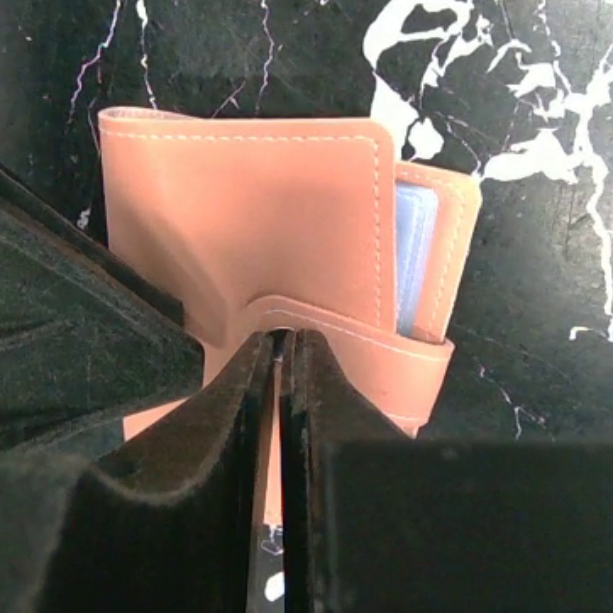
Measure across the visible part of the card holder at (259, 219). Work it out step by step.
Physical size ≈ 8.0 cm
Opposite edges: (109, 225), (455, 289)
Size in pixels = √((455 - 109)² + (289 - 225)²) = 352 px
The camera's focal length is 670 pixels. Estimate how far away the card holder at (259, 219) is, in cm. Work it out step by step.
Depth = focal length · physical size / size in pixels = 670 · 8.0 / 352 = 15.2 cm
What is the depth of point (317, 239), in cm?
14.0
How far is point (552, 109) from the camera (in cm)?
13.7
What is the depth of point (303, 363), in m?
0.12
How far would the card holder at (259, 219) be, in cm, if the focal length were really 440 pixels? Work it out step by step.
Depth = focal length · physical size / size in pixels = 440 · 8.0 / 352 = 10.0 cm
